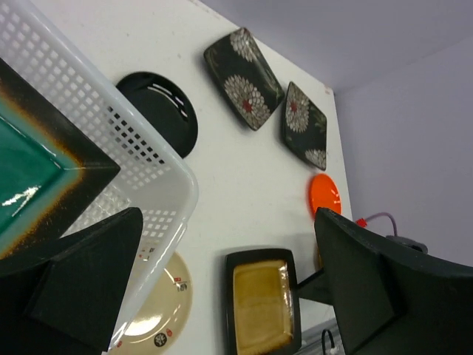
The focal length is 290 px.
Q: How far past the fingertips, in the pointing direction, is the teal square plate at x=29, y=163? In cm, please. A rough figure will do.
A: 12 centimeters
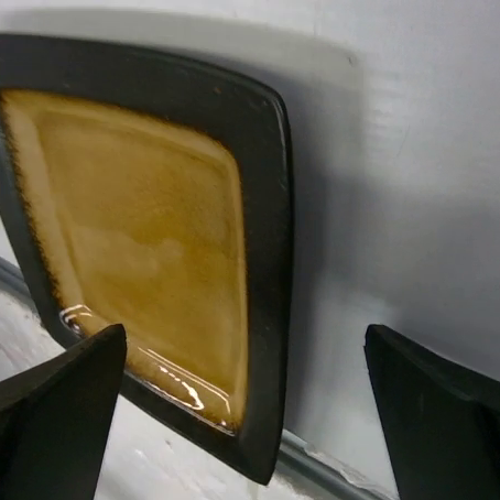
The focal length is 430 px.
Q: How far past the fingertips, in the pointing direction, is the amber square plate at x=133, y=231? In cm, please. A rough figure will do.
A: 7 centimeters
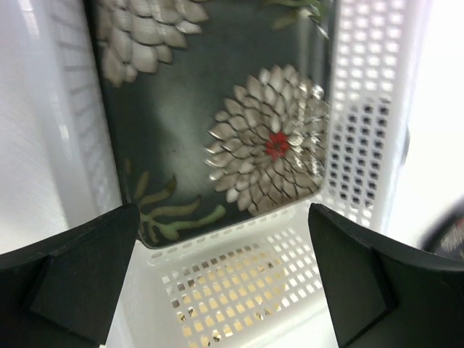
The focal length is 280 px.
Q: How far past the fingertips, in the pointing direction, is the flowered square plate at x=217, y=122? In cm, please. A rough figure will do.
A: 9 centimeters
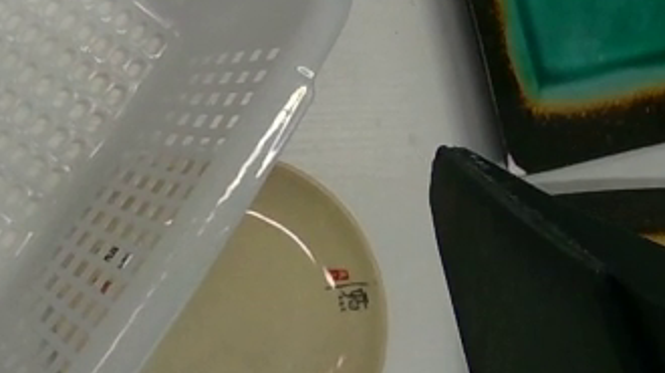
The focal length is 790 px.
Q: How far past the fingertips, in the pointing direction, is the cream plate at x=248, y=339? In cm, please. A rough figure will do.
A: 5 centimeters
